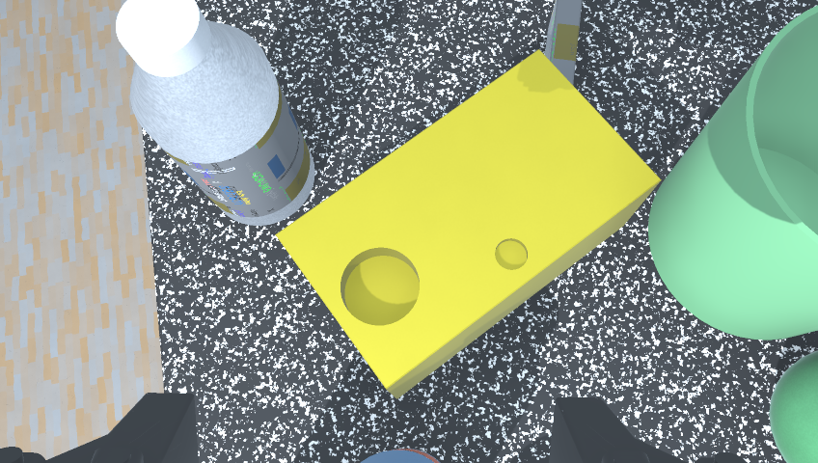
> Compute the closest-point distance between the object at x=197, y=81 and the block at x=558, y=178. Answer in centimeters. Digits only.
3
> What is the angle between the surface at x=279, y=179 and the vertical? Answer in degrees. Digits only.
0
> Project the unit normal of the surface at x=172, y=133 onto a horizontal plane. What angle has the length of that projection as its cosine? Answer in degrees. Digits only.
29
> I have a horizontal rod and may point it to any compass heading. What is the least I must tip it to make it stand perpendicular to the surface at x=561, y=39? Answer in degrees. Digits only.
90
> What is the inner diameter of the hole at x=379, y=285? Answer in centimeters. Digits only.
3
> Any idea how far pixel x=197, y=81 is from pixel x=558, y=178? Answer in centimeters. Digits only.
16
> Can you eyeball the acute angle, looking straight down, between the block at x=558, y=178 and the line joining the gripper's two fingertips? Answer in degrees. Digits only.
37
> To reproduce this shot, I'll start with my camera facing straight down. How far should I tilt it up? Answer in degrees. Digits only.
17
